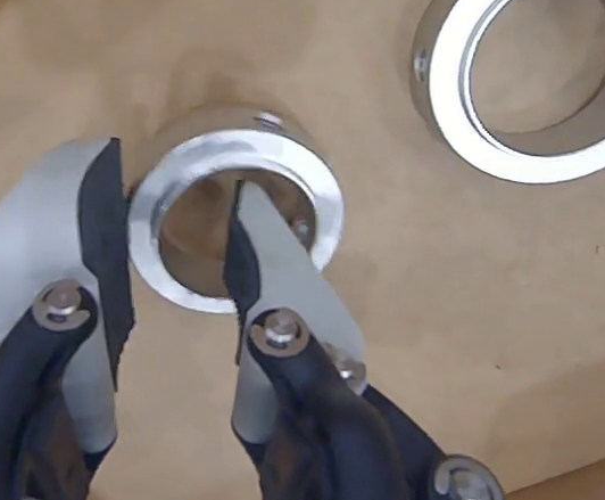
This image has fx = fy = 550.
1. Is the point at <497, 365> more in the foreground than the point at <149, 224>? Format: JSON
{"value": false}
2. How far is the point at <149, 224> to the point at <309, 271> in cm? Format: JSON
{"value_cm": 3.5}
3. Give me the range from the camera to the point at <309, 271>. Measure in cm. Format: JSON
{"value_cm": 10.7}
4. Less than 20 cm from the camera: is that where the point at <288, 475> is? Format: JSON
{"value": true}
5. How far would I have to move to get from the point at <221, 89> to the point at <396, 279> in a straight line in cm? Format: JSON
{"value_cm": 6.7}
